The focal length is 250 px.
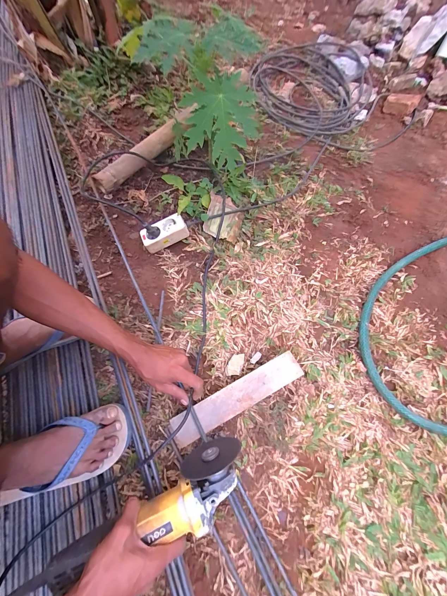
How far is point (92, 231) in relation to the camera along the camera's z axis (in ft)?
2.168

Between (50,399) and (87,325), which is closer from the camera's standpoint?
(87,325)

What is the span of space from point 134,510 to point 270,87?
130.3cm

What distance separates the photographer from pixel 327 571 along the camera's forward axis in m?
0.415

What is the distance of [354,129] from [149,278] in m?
0.858

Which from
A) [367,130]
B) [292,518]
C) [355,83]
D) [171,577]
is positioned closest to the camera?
[171,577]

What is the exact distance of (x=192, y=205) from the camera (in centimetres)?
64.9

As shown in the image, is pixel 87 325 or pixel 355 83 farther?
pixel 355 83

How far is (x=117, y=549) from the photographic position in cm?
30.8

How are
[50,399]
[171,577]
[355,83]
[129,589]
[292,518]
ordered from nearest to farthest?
[129,589], [171,577], [292,518], [50,399], [355,83]

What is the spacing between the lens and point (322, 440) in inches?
19.40

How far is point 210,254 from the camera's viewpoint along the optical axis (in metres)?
0.638

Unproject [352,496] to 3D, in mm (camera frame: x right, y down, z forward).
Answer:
(240, 369, 458)

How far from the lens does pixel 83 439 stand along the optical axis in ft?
1.443

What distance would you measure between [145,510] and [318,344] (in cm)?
44.9

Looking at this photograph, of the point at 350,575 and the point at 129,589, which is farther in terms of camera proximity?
the point at 350,575

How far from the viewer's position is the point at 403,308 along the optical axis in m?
0.621

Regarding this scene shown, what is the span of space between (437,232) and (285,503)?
2.547 feet

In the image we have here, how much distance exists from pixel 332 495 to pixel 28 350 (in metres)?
0.641

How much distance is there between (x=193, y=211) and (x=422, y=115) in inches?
35.42

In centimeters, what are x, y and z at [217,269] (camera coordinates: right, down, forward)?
(-1.6, -7.2, 62.7)

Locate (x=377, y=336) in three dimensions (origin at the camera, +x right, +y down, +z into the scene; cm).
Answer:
(37.1, 9.3, 59.5)

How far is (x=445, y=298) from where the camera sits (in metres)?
0.619
